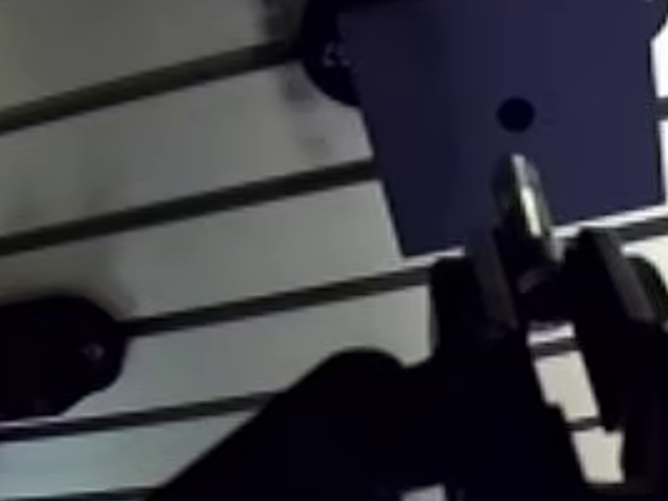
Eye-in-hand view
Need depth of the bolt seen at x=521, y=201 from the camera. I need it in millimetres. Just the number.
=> 187
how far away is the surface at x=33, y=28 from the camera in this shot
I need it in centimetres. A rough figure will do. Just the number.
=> 30
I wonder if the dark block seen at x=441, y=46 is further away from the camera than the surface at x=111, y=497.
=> No.
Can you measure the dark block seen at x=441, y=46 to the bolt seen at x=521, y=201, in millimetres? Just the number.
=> 55
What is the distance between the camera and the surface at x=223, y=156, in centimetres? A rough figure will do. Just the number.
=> 33
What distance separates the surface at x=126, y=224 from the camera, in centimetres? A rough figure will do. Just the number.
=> 35
